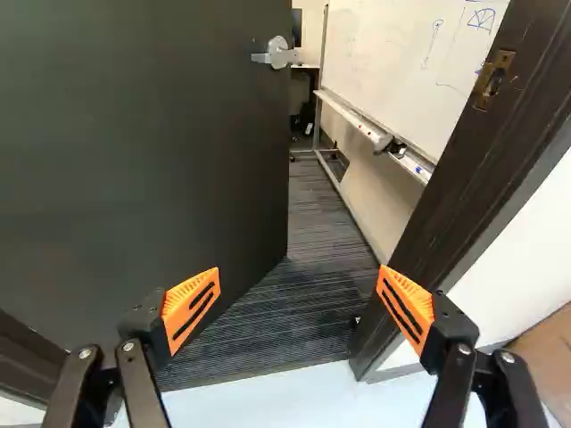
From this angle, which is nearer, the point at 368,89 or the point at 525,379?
the point at 525,379

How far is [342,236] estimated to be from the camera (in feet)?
4.868

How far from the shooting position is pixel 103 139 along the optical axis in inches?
17.20

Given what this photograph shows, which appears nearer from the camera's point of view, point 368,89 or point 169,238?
point 169,238

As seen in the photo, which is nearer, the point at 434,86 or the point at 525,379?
the point at 525,379

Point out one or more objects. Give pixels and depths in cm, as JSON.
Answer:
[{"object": "tray", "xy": [352, 120], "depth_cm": 127.3}, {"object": "whiteboard", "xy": [393, 62], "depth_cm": 94.2}, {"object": "strike plate", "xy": [492, 80], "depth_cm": 27.1}, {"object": "door", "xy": [135, 160], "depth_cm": 49.9}, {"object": "handle", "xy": [278, 55], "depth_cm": 63.0}]

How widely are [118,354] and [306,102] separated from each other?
360.9cm

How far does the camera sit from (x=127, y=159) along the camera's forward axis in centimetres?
48.5

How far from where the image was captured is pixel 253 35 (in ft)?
1.913

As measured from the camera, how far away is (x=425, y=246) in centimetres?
42.1

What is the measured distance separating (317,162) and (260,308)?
170.8cm

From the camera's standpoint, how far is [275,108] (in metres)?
0.761

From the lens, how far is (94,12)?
13.54 inches

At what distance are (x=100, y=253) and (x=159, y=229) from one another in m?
0.143

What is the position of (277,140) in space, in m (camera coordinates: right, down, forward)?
(-0.060, -0.328, 0.844)

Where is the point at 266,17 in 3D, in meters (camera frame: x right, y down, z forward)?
(-0.075, -0.576, 0.588)

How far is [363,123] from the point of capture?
1.220m

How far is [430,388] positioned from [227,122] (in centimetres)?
128.9
